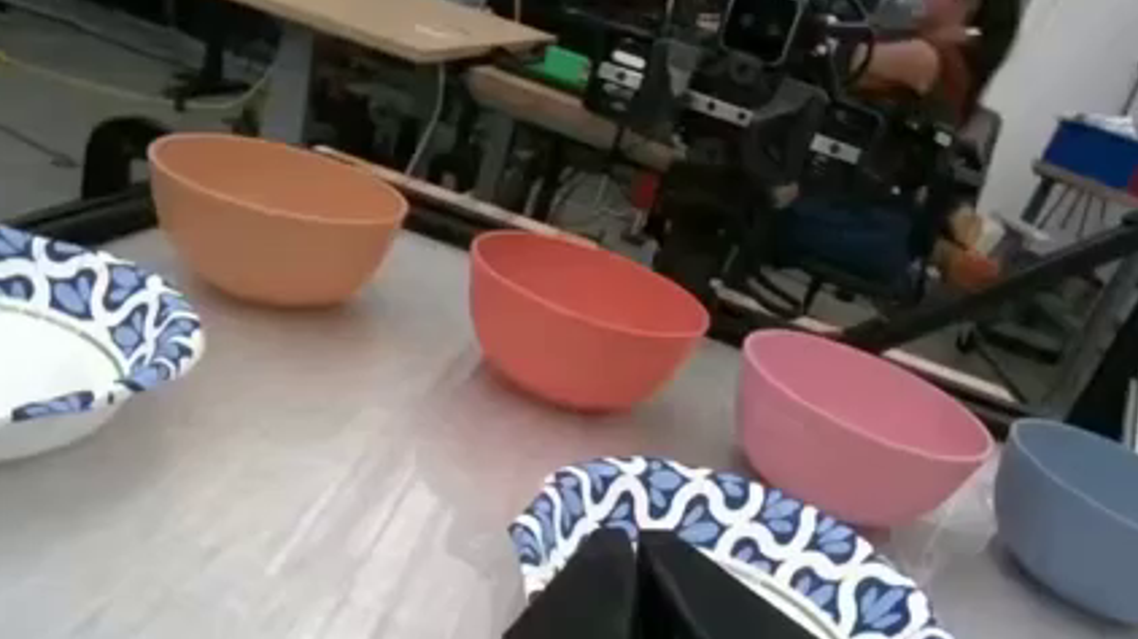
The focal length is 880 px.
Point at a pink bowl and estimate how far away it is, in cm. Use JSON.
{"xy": [864, 440], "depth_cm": 46.9}
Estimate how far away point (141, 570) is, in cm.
32.3
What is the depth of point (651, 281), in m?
0.599
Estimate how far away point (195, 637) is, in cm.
30.2
